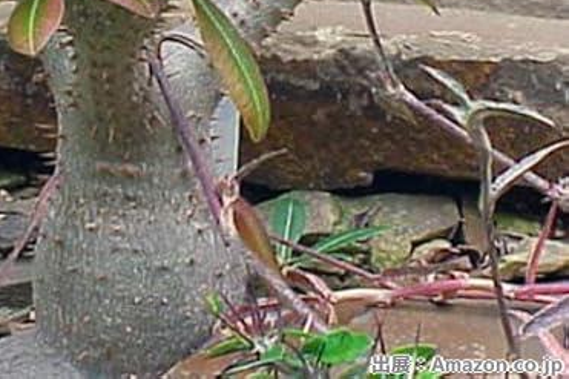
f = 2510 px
| the rock at column 399, row 223 measured length | 0.08 meters |
| depth at the plant branch at column 217, row 201 | 1.31 meters |
